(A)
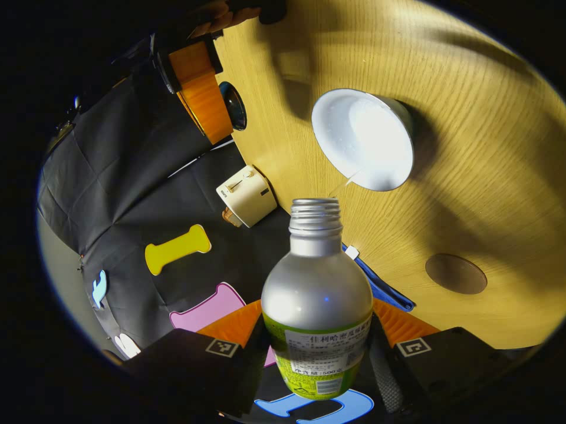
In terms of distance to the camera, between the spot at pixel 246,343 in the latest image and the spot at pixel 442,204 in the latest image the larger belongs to the spot at pixel 442,204 in the latest image.
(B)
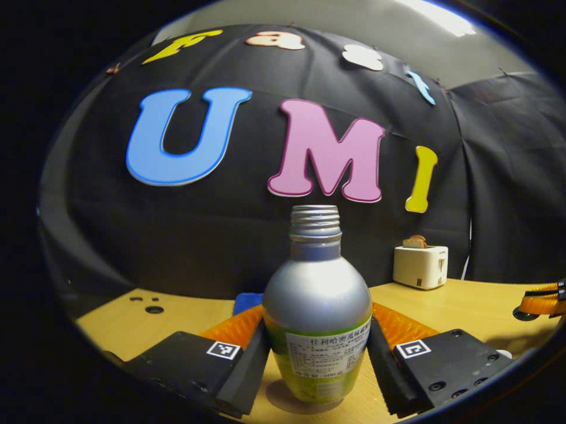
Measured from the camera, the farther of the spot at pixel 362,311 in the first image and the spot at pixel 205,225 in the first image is the spot at pixel 205,225 in the first image.
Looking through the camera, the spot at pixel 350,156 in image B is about 44 cm away.
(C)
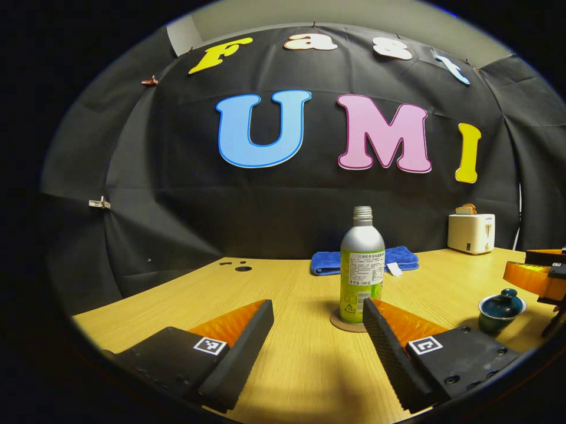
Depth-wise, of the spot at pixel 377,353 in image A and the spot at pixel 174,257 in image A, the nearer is the spot at pixel 377,353 in image A.
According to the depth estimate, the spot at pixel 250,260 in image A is 64 cm from the camera.
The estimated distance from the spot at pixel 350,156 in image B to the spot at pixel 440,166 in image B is 38 cm.
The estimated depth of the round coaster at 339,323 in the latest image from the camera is 23 cm.
